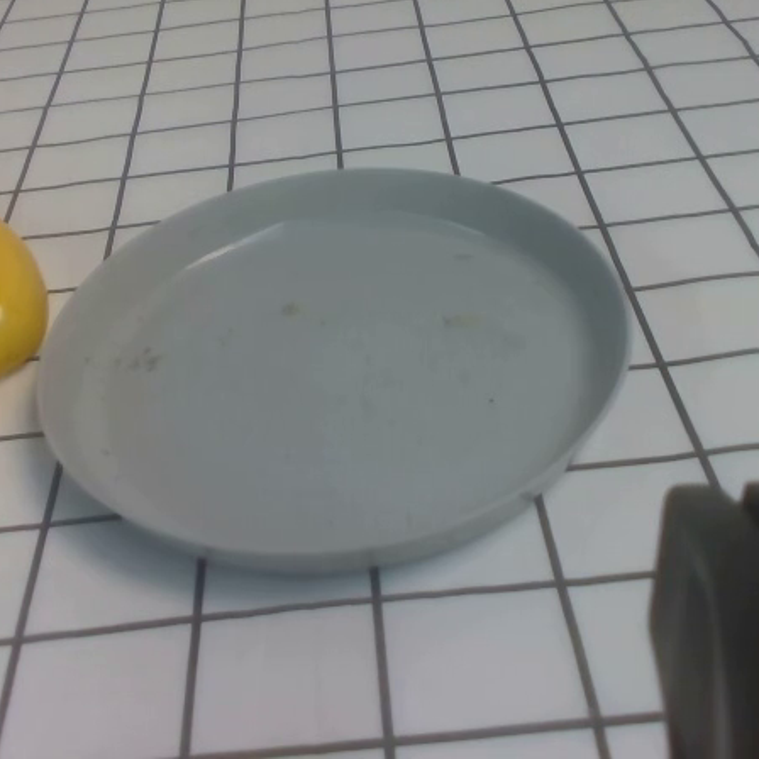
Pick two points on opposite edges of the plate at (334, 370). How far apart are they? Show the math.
Physical size ≈ 18.4 cm
Edge pixels: (39, 413), (628, 328)
Size in pixels = √((628 - 39)² + (413 - 328)²) = 595 px
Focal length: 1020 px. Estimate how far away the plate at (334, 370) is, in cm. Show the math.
Distance from the camera = focal length · physical size / size in pixels = 1020 · 18.4 / 595 = 31.5 cm
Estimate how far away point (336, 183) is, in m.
0.401
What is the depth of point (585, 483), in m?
0.296
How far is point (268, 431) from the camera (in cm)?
32.4
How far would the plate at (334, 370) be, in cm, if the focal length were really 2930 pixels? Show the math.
Distance from the camera = focal length · physical size / size in pixels = 2930 · 18.4 / 595 = 90.6 cm
